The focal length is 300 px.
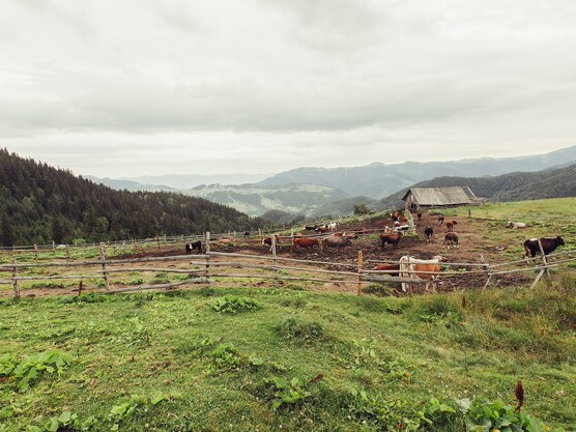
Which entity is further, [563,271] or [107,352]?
[563,271]

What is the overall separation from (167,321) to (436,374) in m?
6.36

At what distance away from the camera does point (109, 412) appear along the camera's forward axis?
4.56 meters

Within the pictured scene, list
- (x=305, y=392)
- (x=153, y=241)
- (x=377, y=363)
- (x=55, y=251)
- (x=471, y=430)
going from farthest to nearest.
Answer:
(x=153, y=241) → (x=55, y=251) → (x=377, y=363) → (x=305, y=392) → (x=471, y=430)

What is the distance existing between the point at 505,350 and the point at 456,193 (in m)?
53.2

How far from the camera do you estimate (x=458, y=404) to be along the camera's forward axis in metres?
4.44

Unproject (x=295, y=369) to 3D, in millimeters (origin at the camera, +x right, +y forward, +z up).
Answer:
(155, 5459, -2800)

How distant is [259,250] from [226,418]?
69.3 feet

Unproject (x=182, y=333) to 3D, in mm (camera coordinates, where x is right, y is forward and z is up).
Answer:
(-2397, 6981, -2698)

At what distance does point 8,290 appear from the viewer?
1385cm

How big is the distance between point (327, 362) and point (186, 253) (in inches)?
916

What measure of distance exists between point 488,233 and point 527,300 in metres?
18.7

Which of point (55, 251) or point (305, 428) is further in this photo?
point (55, 251)

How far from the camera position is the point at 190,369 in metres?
5.56

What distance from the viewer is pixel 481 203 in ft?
170

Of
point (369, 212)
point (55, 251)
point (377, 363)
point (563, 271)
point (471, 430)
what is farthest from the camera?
point (369, 212)

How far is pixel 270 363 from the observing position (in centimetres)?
555

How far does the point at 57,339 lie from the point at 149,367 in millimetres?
3067

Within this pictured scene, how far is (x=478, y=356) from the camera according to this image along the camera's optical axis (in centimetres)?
638

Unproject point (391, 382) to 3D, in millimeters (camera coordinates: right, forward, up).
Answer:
(1846, 5268, -2974)

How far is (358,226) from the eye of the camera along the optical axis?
37347 mm

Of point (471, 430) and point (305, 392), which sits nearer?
point (471, 430)

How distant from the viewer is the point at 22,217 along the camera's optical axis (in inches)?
2911
